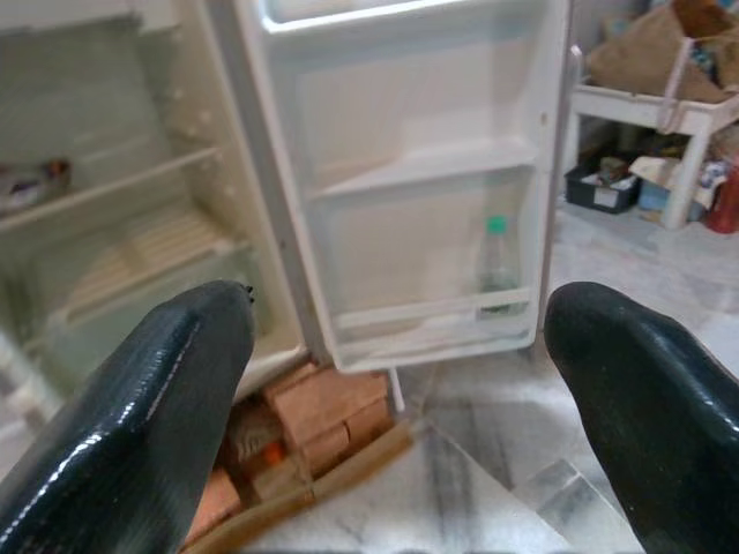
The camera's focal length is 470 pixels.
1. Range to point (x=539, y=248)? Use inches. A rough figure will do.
28 in
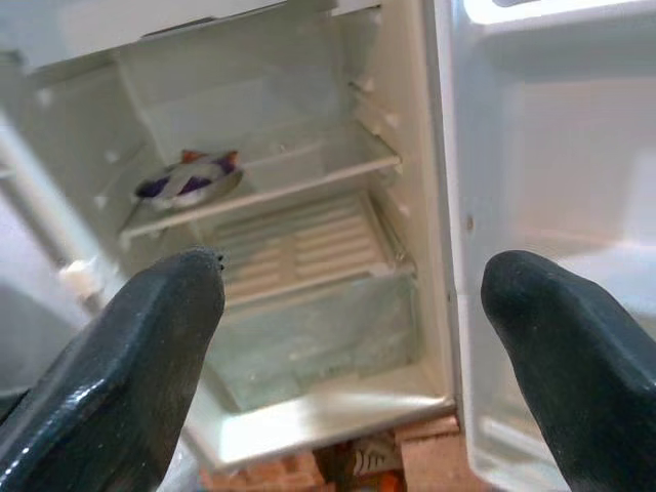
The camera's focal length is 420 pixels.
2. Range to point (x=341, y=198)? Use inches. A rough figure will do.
32 in
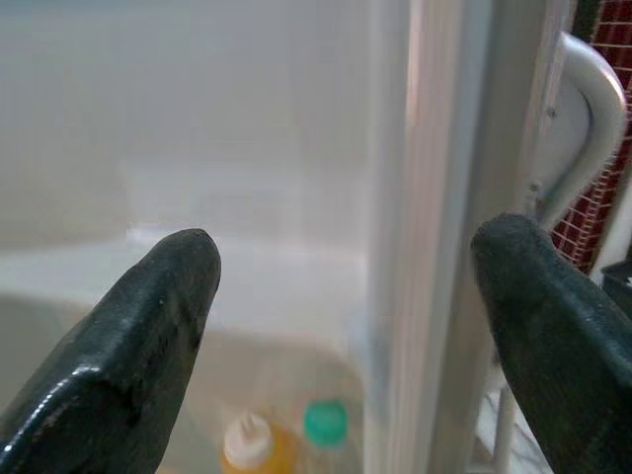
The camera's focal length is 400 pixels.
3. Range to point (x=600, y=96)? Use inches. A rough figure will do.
12 in
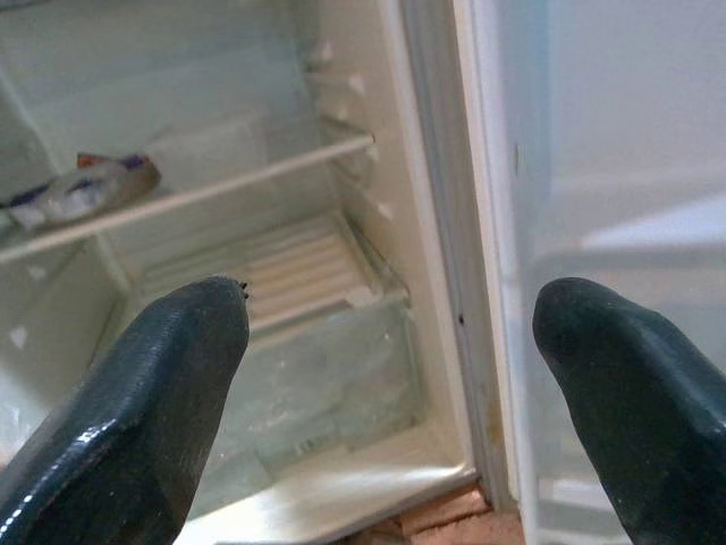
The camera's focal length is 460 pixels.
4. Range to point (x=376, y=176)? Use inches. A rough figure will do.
19 in
